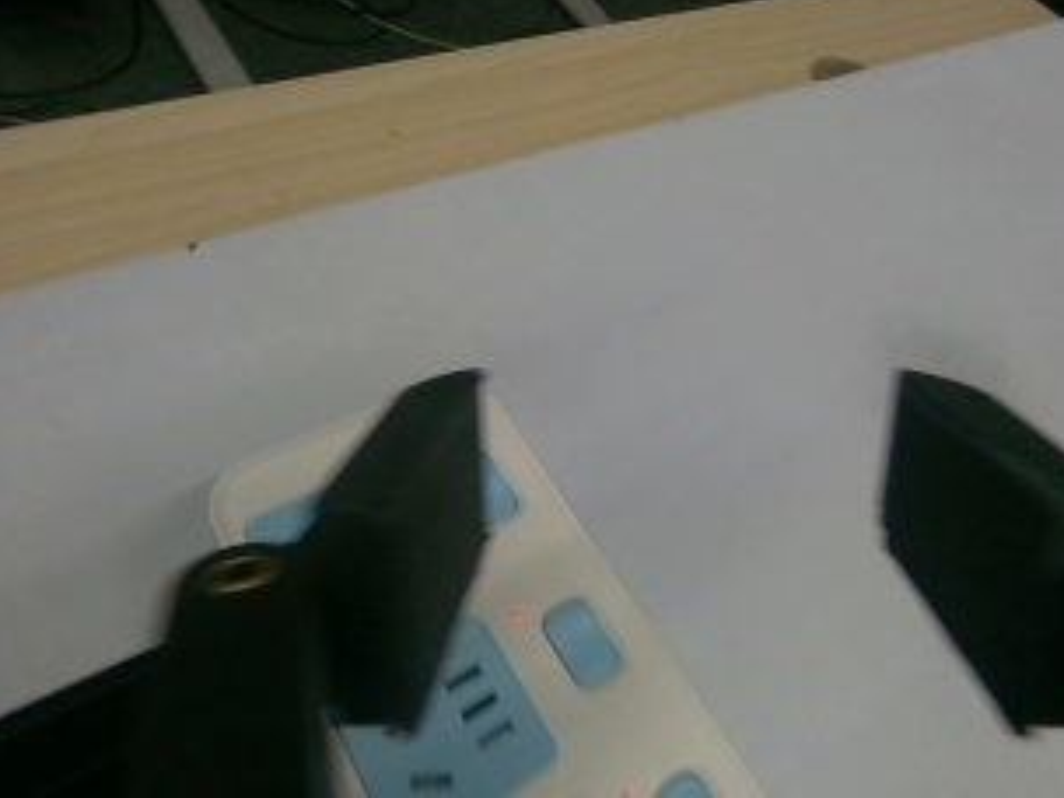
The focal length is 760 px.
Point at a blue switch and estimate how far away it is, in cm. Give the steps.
Location: (575, 631)
Edge pixels: (557, 605), (607, 681)
Size in pixels = √((607 - 557)² + (681 - 605)²) = 91 px
Real size ≈ 1.9 cm
Depth = focal length · real size / size in pixels = 760 · 1.9 / 91 = 15.9 cm
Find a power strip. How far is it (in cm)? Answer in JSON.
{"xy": [565, 715], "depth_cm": 15.6}
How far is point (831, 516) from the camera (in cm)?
23.5
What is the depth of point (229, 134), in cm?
29.0
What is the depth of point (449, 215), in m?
0.266
